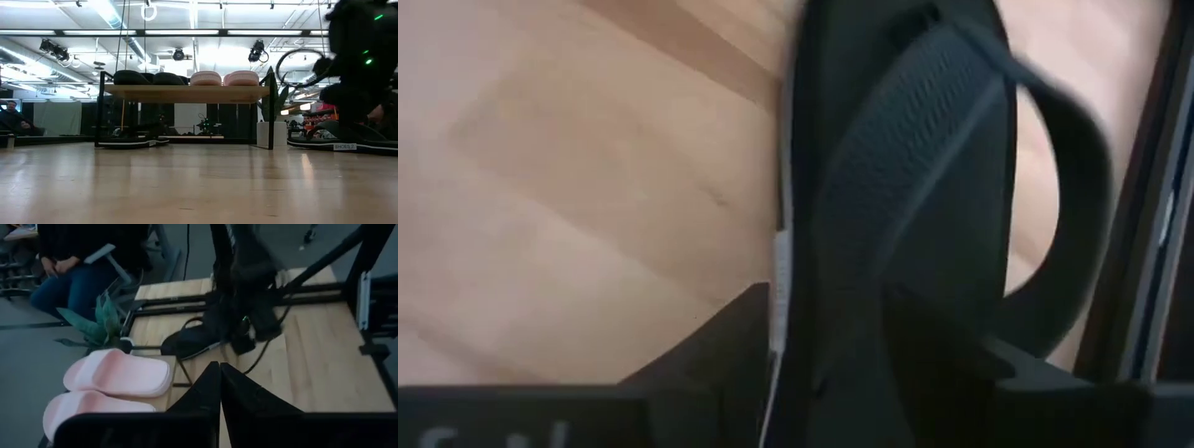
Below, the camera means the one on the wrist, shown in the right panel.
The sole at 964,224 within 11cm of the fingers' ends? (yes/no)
yes
